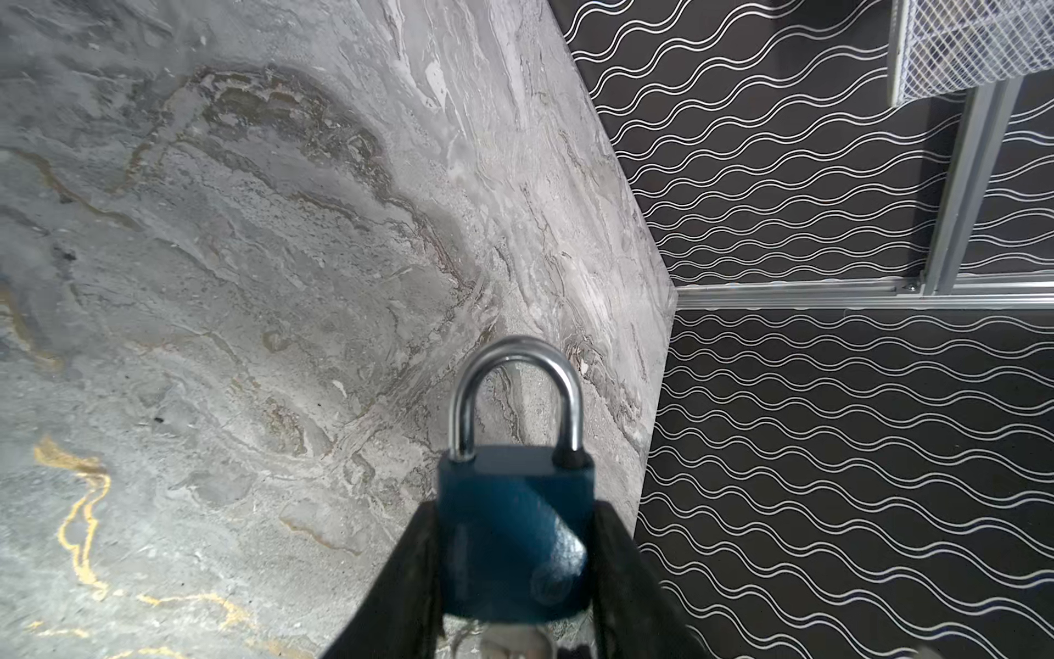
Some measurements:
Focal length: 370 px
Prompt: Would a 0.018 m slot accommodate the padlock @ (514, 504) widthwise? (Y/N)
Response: N

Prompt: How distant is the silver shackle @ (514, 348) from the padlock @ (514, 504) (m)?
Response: That's roughly 0.033 m.

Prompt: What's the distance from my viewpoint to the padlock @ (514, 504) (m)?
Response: The depth is 0.083 m.

